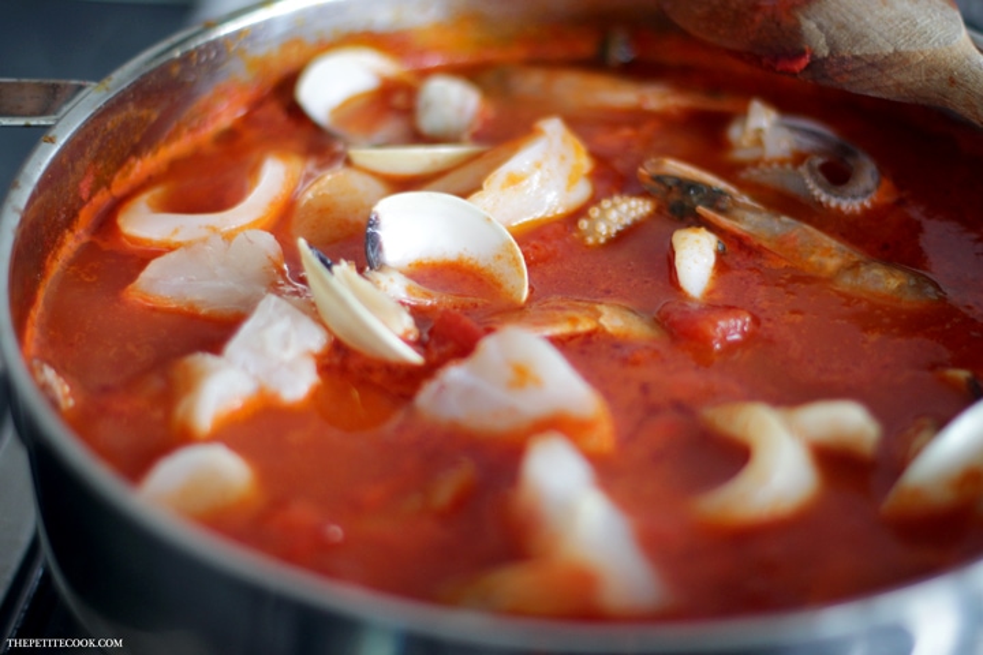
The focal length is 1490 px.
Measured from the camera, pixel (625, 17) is 534 mm away.
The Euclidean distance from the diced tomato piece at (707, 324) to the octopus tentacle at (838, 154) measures 107 mm.
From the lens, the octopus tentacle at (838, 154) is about 477 mm away.
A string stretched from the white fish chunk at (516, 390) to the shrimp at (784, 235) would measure 111 mm.
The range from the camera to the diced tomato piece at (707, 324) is 402 mm.
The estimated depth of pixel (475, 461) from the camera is 364 mm.
